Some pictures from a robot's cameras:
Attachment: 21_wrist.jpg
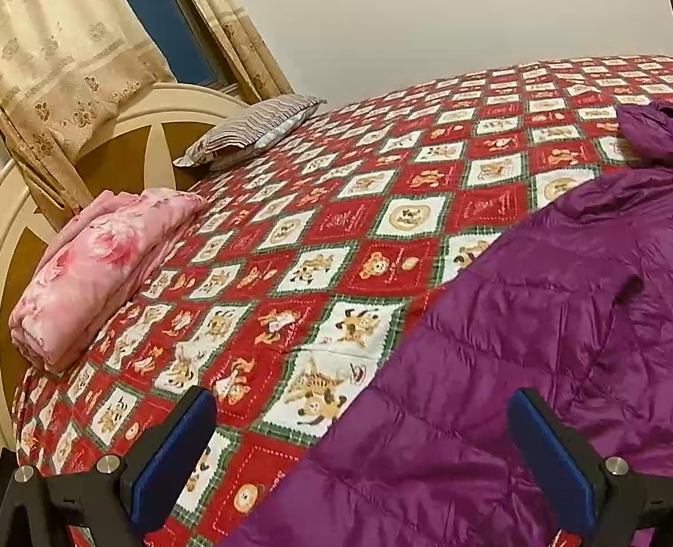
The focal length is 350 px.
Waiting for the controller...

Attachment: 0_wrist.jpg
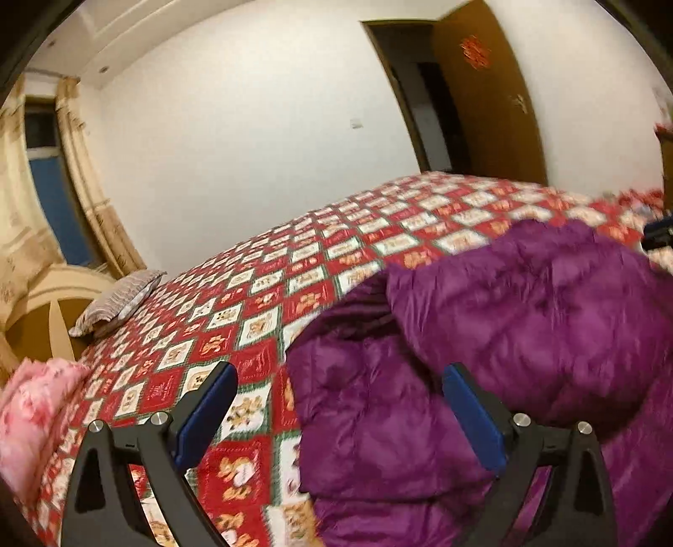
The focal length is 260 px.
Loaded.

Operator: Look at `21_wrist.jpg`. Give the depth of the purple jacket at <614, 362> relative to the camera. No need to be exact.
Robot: Approx. 6 inches.
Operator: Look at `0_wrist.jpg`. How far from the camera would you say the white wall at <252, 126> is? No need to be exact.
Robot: Approx. 65 inches.
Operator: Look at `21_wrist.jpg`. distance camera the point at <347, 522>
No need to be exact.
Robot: Approx. 6 inches.
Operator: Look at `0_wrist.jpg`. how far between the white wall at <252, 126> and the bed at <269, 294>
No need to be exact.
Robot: Approx. 71 inches.
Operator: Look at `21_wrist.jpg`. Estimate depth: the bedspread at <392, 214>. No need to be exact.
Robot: Approx. 17 inches.
